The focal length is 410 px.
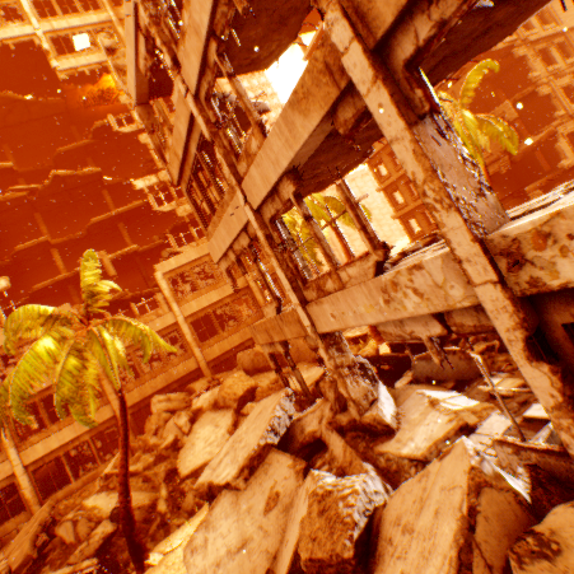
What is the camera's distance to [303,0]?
25.7 feet

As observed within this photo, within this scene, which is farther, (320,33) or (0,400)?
(320,33)

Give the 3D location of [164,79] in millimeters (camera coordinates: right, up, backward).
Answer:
(-4130, 7038, -13012)

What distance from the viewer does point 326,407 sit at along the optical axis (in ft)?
33.4

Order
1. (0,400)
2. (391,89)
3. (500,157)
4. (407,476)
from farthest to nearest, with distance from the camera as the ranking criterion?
(500,157) > (0,400) > (407,476) > (391,89)

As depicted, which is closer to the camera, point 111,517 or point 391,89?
point 391,89

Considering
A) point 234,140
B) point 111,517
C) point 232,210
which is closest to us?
point 234,140

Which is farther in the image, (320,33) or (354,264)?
(320,33)

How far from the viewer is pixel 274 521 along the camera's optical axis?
336 inches

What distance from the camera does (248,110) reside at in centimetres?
732

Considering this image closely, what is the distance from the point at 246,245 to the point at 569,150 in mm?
26785

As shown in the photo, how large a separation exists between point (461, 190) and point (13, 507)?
110 feet

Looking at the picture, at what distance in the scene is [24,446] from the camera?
21.6 m

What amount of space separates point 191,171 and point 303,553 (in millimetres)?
9720

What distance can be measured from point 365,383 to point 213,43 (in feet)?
24.6

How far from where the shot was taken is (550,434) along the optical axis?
6076mm

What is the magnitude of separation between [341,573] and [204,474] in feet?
21.6

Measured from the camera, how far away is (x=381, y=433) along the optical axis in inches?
336

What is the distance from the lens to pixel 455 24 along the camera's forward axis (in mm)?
3477

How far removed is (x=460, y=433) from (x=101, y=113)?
34805 millimetres

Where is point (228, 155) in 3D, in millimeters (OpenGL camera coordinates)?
(-1316, 2974, -8860)

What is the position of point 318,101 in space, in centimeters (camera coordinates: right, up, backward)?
(43, 254, -529)

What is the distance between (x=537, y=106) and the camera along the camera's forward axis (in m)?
33.1
